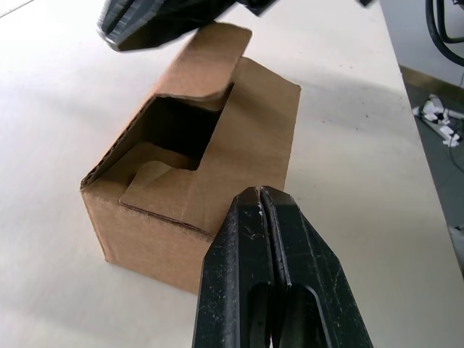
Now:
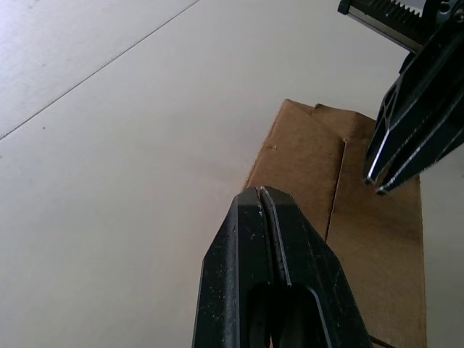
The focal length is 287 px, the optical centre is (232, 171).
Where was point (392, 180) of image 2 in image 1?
moved
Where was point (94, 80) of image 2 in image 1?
out of view
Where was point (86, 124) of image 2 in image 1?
out of view
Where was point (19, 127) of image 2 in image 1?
out of view
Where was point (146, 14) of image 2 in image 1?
out of view
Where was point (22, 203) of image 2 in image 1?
out of view
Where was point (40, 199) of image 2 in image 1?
out of view
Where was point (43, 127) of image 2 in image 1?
out of view
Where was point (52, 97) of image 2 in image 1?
out of view
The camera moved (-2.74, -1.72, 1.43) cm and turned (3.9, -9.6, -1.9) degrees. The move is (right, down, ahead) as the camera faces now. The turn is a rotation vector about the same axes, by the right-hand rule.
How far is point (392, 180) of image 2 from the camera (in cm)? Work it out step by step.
Match in image 1: it moved, so can't triangulate
Depth ≈ 9.8 cm
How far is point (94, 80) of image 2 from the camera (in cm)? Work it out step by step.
Match in image 1: out of view, so can't triangulate
Depth ≈ 24.3 cm
